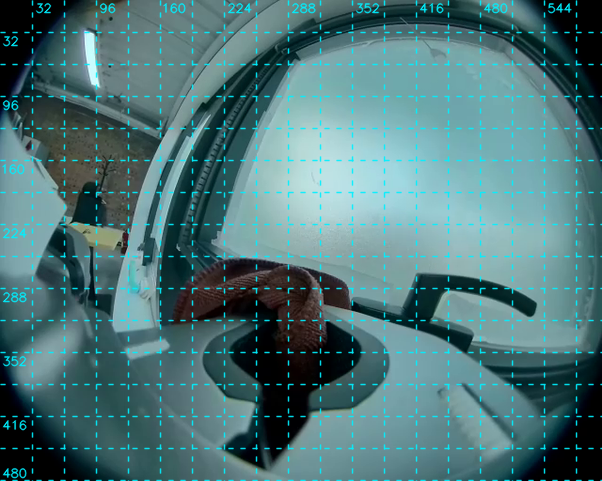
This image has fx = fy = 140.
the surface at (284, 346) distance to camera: 6 centimeters.
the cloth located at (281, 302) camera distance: 7 centimeters.
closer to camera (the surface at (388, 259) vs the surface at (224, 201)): The surface at (388, 259).
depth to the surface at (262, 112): 33 centimeters.
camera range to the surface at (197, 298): 7 centimeters.
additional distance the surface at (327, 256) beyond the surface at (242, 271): 8 centimeters.
